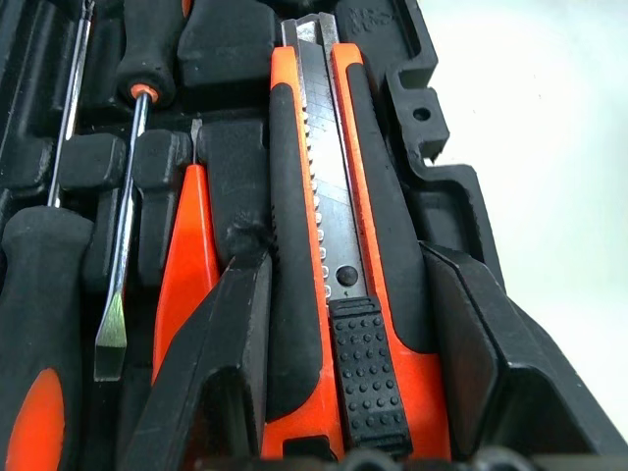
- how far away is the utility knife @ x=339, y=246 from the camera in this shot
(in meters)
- 0.104 meters
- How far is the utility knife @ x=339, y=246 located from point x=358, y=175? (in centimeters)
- 2.1 centimeters
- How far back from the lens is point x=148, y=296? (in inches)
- 4.2 inches
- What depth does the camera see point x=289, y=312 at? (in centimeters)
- 8.8 centimeters
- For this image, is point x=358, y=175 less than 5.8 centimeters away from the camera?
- No
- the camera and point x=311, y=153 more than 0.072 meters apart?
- Yes
